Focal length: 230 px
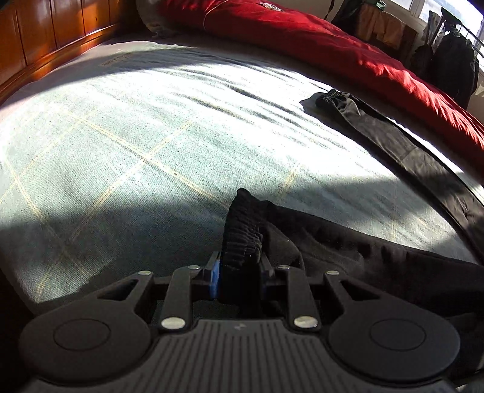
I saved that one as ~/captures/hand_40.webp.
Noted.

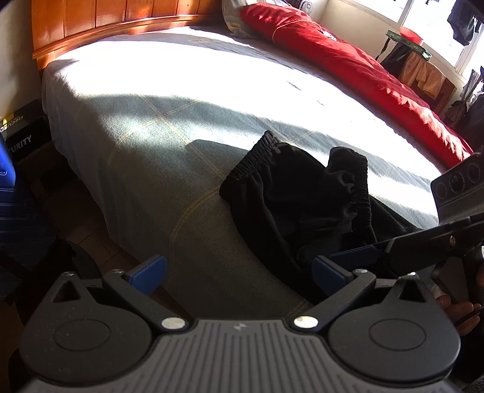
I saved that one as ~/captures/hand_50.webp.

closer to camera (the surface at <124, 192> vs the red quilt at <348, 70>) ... surface at <124, 192>
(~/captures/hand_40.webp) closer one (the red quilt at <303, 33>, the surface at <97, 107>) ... surface at <97, 107>
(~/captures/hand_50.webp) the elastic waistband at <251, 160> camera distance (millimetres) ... 250
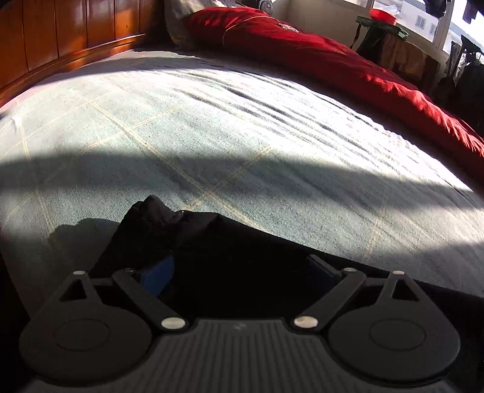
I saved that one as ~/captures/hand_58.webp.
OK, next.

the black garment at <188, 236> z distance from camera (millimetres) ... 135
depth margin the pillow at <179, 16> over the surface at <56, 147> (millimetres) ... 436
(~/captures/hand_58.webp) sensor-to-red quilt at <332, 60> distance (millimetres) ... 529
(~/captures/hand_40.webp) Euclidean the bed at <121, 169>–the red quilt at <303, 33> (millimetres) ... 637
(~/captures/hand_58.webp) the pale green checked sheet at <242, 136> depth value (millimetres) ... 286
